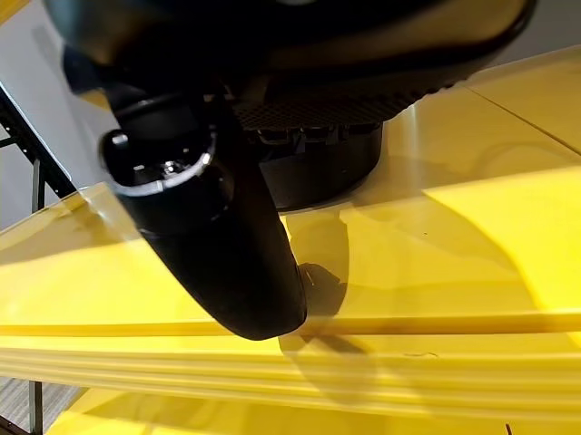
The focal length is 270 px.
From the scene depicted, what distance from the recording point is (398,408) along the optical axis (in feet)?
0.335

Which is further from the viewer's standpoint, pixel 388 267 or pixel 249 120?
pixel 388 267

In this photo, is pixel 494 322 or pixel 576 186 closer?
pixel 494 322

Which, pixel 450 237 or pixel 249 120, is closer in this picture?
pixel 249 120

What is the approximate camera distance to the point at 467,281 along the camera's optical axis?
0.335ft

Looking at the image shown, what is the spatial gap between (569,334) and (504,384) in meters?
0.025

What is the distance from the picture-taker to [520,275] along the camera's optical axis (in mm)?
106

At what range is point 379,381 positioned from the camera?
9.9 centimetres

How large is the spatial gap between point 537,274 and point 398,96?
0.090 m

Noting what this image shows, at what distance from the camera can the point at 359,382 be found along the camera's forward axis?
0.101 metres

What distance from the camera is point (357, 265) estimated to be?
0.117 meters

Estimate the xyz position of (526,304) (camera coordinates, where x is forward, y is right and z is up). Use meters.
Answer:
(0.091, 0.079, -0.026)

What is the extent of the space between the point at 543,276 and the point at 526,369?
3.5 centimetres

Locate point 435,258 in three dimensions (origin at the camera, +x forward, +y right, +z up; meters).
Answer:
(0.109, 0.058, -0.013)

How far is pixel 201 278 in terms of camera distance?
0.223 feet

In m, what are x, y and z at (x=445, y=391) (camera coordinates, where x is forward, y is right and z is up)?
(0.095, 0.054, -0.058)

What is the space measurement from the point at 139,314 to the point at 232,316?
0.101 meters

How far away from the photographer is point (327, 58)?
0.168ft

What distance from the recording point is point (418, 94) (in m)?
0.062

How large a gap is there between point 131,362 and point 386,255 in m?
0.137

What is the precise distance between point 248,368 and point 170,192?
0.291 ft
